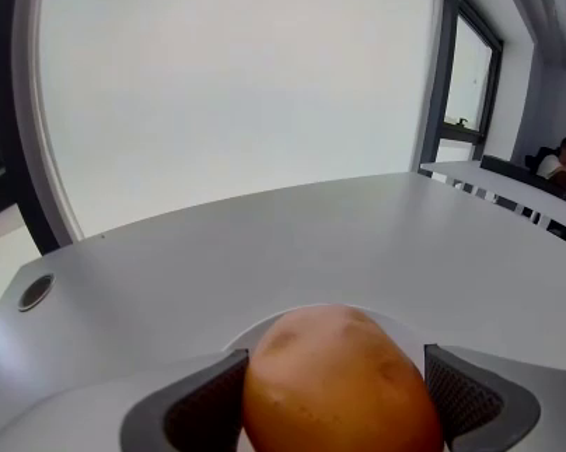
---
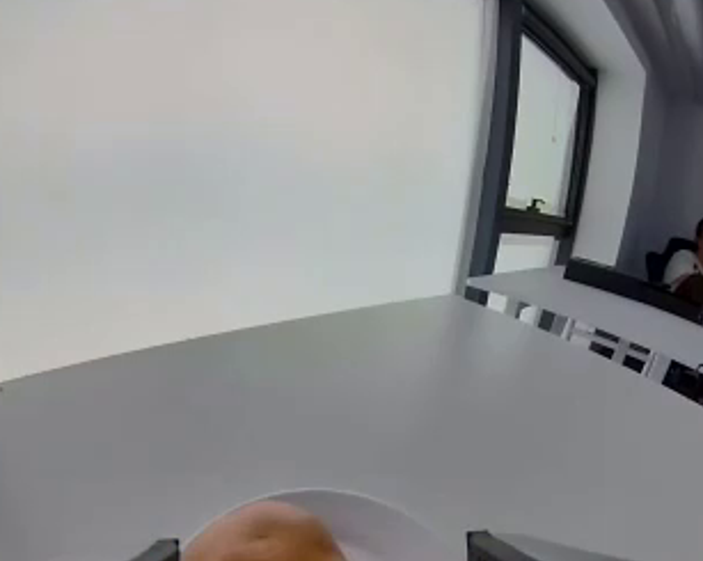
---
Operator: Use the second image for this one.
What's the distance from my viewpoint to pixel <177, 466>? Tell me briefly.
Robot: Pixel <177, 466> sits 206 millimeters from the camera.
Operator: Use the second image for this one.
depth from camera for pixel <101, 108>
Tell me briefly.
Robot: Pixel <101, 108> is at a depth of 552 millimeters.
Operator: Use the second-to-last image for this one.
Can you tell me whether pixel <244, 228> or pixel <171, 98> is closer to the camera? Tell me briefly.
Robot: In the comparison between pixel <244, 228> and pixel <171, 98>, the closer to the camera is pixel <244, 228>.
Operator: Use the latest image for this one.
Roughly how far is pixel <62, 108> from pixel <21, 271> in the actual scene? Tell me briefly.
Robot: Between pixel <62, 108> and pixel <21, 271>, the distance is 306 millimeters.
